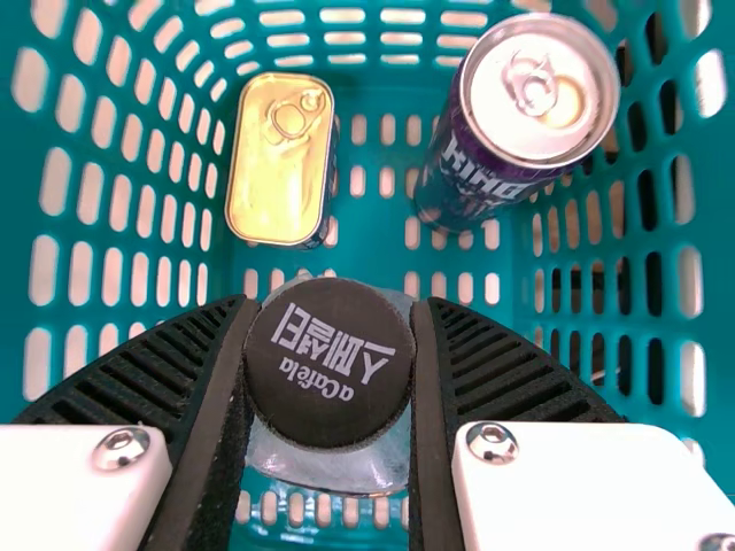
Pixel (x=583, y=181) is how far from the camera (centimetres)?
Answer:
22.0
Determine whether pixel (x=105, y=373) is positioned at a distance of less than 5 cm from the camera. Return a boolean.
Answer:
false
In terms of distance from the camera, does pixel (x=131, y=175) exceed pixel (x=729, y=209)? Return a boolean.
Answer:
true
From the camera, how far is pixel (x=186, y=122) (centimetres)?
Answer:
26.1
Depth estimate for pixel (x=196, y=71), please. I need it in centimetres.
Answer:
26.3
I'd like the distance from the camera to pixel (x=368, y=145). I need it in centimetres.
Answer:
31.4
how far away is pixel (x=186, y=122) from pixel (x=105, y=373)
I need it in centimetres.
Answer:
21.0
